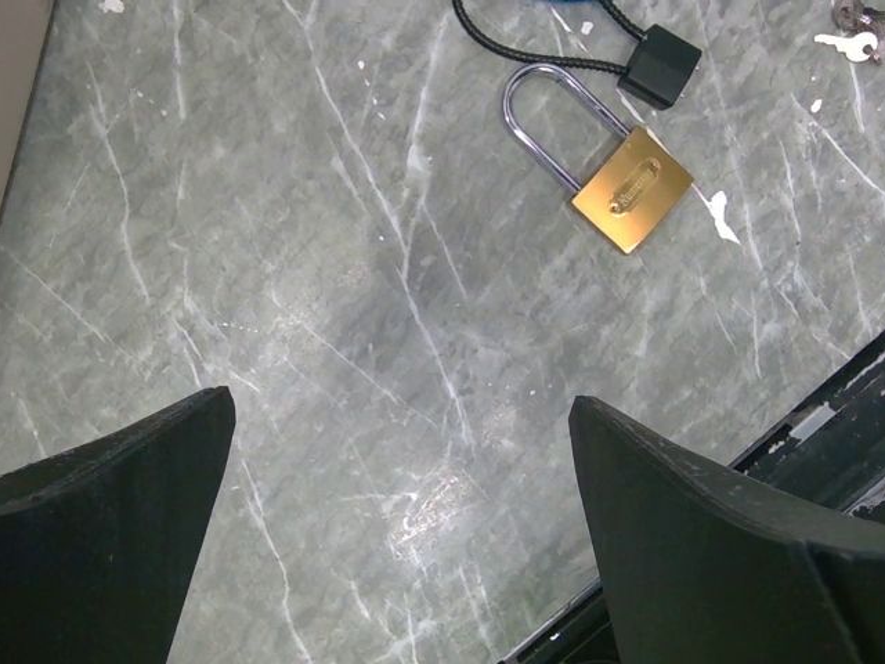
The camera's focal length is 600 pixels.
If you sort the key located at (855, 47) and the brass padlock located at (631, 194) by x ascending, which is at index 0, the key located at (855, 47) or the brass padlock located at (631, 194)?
the brass padlock

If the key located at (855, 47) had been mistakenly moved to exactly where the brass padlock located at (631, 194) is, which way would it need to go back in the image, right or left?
right

